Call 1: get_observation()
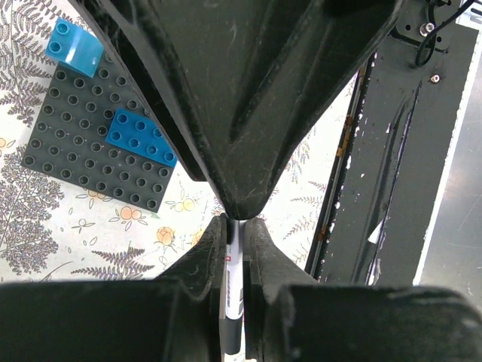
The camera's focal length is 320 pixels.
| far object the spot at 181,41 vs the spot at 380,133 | the spot at 380,133 |
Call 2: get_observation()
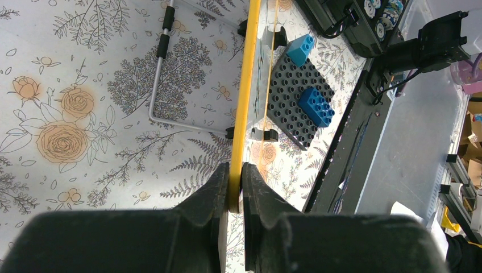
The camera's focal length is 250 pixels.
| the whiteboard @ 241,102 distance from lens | 12.8 centimeters |
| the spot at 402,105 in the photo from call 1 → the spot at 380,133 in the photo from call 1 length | 4.1 centimeters |
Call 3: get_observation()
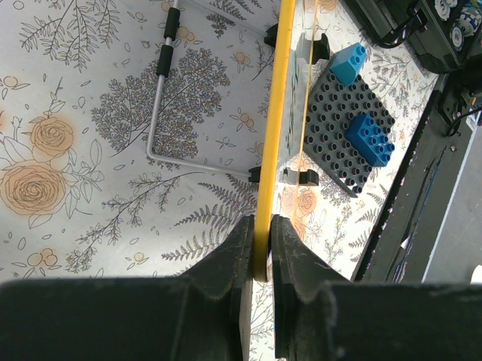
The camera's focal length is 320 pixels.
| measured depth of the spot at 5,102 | 24.1 centimeters |
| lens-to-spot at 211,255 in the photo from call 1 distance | 9.5 centimeters |
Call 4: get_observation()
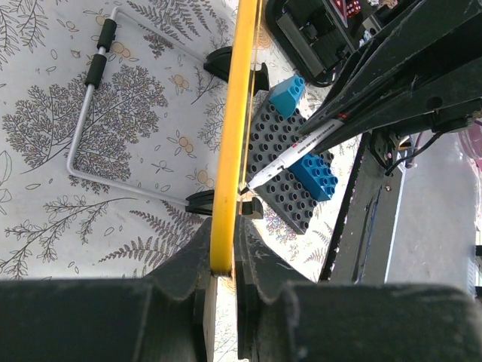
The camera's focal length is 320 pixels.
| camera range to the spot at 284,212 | 35.6 centimeters |
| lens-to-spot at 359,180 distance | 49.4 centimeters |
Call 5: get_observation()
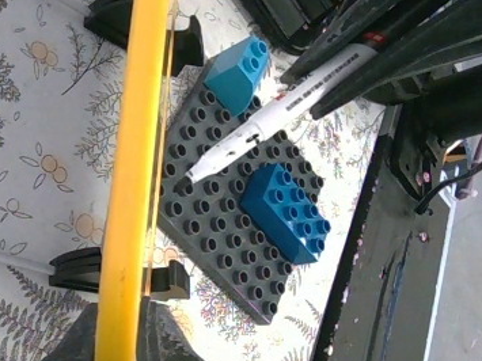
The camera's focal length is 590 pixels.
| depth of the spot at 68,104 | 30.4 centimeters |
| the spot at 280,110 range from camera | 20.6 centimeters |
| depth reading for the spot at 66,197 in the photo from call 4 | 22.4 centimeters |
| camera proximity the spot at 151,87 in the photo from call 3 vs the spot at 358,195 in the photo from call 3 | the spot at 151,87 in the photo from call 3 |
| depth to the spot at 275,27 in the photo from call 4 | 40.8 centimeters |
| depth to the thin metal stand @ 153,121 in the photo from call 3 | 28.5 centimeters |
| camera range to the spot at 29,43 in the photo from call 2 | 21.7 centimeters |
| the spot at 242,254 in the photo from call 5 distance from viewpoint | 36.7 centimeters |
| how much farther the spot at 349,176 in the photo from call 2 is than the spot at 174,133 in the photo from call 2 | 19.4 centimeters |
